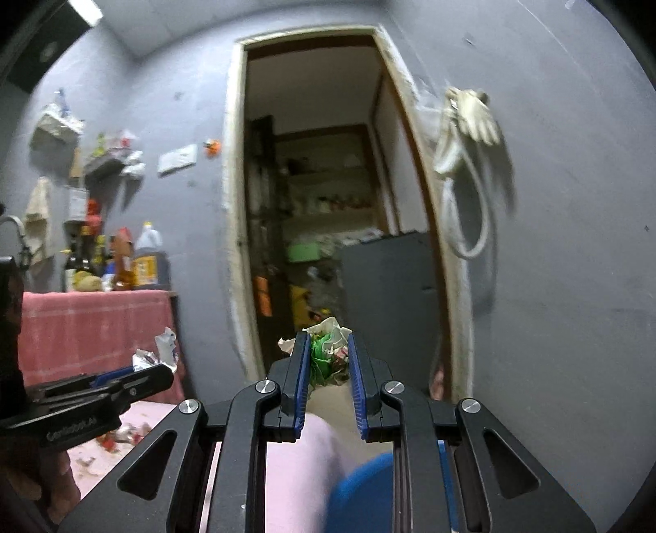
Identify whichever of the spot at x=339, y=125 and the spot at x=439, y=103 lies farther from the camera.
spot at x=339, y=125
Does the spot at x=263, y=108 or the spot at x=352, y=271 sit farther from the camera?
spot at x=263, y=108
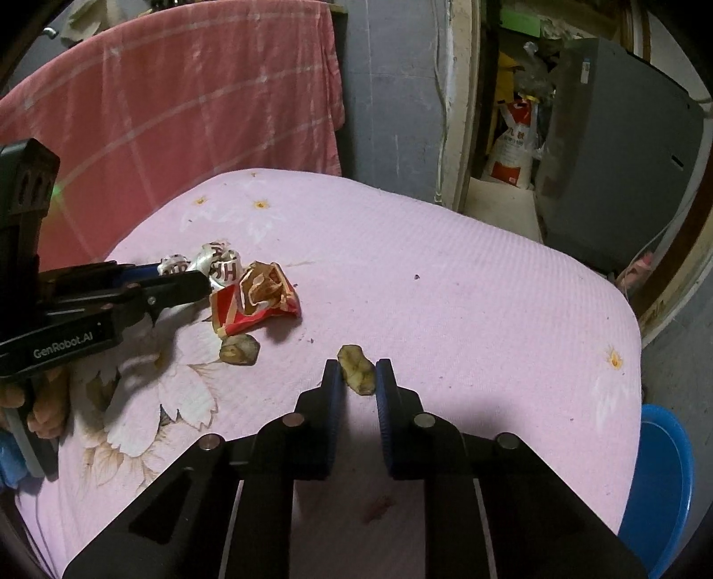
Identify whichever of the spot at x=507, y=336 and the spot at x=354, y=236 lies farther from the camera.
spot at x=354, y=236
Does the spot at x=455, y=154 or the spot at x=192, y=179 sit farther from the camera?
spot at x=455, y=154
